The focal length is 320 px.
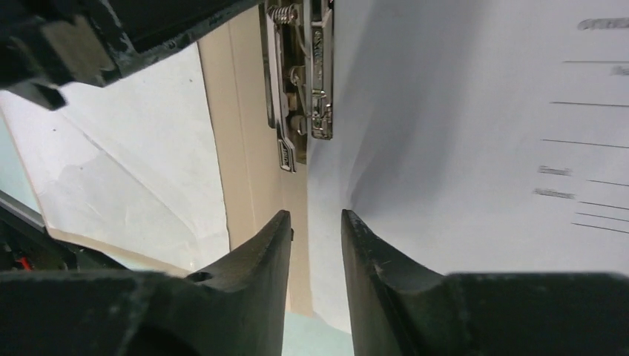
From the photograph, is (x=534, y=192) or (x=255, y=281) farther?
(x=534, y=192)

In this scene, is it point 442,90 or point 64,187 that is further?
point 64,187

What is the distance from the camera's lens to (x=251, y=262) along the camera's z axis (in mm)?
84

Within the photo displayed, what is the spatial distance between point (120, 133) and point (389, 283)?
20.5 centimetres

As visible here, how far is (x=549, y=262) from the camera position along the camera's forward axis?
12.8 centimetres

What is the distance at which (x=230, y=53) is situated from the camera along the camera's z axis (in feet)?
0.491

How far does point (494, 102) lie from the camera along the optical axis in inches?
4.51

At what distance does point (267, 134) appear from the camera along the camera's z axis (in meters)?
0.159

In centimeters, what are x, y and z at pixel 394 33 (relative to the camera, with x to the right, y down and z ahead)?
(2.9, -5.5, 11.9)

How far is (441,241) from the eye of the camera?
14.3 cm

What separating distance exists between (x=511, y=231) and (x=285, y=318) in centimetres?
14.5

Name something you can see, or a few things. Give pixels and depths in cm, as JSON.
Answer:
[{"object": "metal spine clip", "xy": [297, 97], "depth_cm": 14.1}]

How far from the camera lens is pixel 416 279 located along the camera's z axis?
0.228 ft

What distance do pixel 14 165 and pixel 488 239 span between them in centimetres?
37.2

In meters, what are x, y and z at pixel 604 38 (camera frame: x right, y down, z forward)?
(0.087, -0.043, 0.096)

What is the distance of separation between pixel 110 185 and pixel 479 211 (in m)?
0.239

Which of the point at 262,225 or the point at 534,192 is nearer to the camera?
the point at 534,192

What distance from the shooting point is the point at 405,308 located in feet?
0.157
